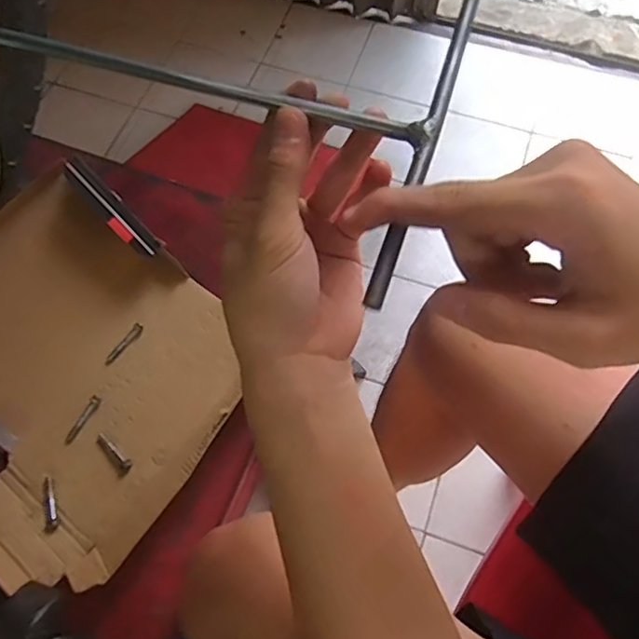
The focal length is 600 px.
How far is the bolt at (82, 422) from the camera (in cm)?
50.9
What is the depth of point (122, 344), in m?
0.535
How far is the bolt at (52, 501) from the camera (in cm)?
48.3
